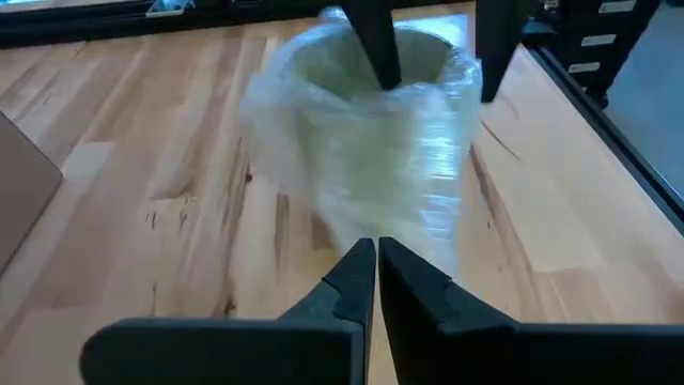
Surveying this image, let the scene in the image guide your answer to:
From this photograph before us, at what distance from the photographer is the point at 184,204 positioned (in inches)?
10.31

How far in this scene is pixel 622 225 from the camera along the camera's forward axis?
221 mm

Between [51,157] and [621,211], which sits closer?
[621,211]

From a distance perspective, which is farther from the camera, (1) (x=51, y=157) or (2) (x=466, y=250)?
(1) (x=51, y=157)

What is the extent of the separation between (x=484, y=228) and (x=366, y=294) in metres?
0.183

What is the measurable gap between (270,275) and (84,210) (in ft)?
0.547

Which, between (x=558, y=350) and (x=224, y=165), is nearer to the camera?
(x=558, y=350)

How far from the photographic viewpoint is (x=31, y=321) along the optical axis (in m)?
0.211

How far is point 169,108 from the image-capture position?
1.133 feet

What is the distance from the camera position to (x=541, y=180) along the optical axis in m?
0.250

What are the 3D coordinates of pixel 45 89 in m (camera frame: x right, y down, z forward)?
(-0.338, -0.120, 0.387)

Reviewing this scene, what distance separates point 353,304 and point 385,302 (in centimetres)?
2.9

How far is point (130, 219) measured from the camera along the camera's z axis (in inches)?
10.10

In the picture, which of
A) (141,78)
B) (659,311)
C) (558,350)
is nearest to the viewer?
(558,350)

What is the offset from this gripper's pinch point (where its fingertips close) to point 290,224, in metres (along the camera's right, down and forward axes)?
(-0.049, 0.001, 0.134)

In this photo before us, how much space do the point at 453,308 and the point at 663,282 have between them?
0.694ft

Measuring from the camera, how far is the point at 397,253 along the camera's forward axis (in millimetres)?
90

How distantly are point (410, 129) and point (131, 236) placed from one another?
21.5cm

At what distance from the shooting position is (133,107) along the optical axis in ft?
1.153

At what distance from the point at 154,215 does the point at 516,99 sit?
1.050 feet

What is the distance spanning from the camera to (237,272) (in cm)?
22.2

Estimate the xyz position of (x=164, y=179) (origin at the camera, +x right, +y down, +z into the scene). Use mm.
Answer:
(-148, -13, 281)

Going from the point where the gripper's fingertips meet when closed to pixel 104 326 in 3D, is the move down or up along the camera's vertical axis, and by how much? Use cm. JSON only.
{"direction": "down", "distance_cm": 6.1}

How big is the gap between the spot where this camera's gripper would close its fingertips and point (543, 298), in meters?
0.140

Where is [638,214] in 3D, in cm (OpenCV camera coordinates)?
(19.3, 1.2, 22.5)

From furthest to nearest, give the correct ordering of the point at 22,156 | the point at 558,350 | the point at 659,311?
1. the point at 22,156
2. the point at 659,311
3. the point at 558,350

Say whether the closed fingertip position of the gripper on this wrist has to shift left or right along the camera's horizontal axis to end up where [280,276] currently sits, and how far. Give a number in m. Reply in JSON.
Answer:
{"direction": "left", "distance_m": 0.051}
